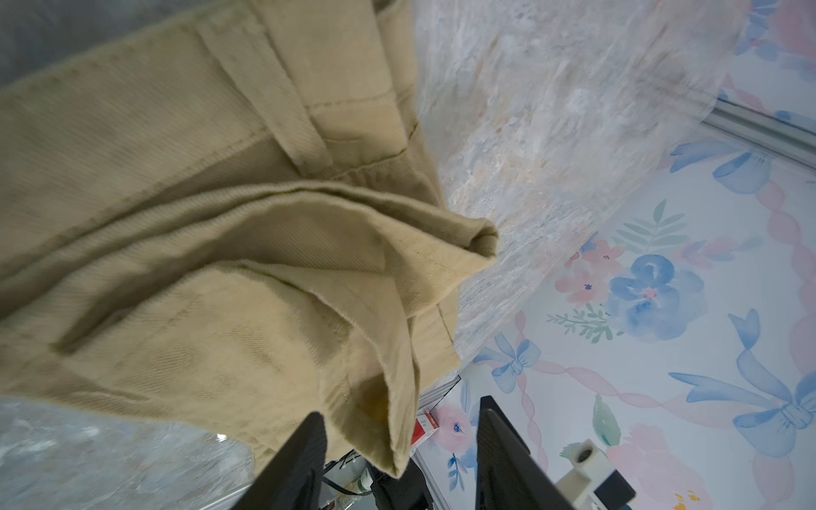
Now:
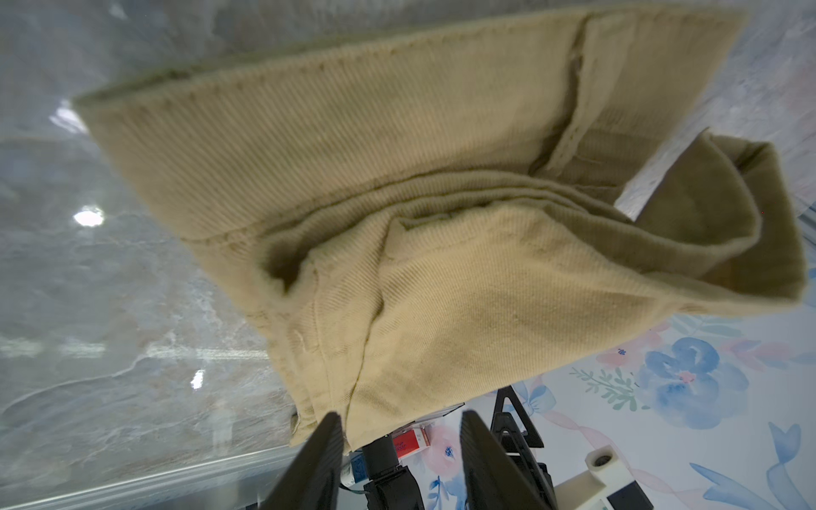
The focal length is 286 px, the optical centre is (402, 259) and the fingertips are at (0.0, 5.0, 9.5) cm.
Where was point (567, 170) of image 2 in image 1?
[337, 155]
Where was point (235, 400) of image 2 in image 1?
[168, 451]
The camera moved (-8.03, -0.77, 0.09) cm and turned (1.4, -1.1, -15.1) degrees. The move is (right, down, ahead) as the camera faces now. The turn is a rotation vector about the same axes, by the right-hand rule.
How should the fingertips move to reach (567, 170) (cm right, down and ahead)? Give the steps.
In image 1: (337, 155)
Lens distortion: small
Corrected for the turn = (337, 155) rotated by (-1.4, 1.1, 15.1) degrees = (371, 151)
Parallax in x = 371 − 567 = -196 px
Pixels from centre = 371 − 402 = -31 px
Depth = (focal length × move right − pixels from centre × move ahead) ÷ parallax = (286 × (-8.03) − (-31) × 0.09) ÷ (-196) = (-2296.58 − (-2.79)) ÷ (-196) = -2293.79 ÷ (-196) = 11.7 cm
Right of the camera ≈ 6.8 cm
Down from the camera ≈ -3.4 cm
Offset = (right, down, depth) − fingertips = (6.8, -3.4, 11.7) − (0.0, 5.0, 9.5) = (6.8, -8.4, 2.2) cm
Between the fingers? no
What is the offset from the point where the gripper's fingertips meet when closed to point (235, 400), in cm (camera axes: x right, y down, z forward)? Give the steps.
In image 1: (168, 451)
Lens distortion: small
Corrected for the turn = (168, 451) rotated by (-1.4, 1.1, 15.1) degrees = (131, 391)
Parallax in x = 131 − 235 = -104 px
Pixels from centre = 131 − 402 = -271 px
Depth = (focal length × move right − pixels from centre × move ahead) ÷ parallax = (286 × (-8.03) − (-271) × 0.09) ÷ (-104) = (-2296.58 − (-24.39)) ÷ (-104) = -2272.19 ÷ (-104) = 21.8 cm
Right of the camera ≈ -12.7 cm
Down from the camera ≈ 10.1 cm
Offset = (right, down, depth) − fingertips = (-12.7, 10.1, 21.8) − (0.0, 5.0, 9.5) = (-12.7, 5.1, 12.3) cm
Between the fingers? no
